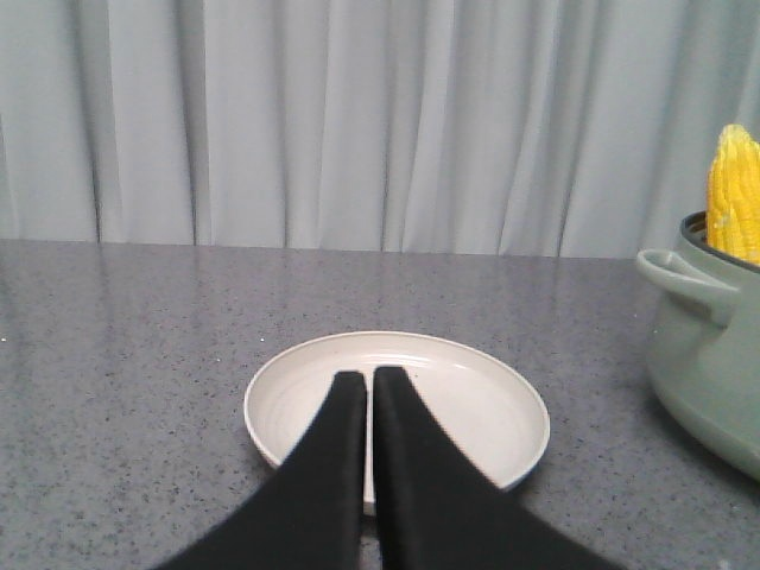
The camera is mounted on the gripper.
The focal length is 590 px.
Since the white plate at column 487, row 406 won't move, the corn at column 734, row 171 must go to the left in the image to meet it.
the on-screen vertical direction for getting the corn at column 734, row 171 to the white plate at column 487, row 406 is down
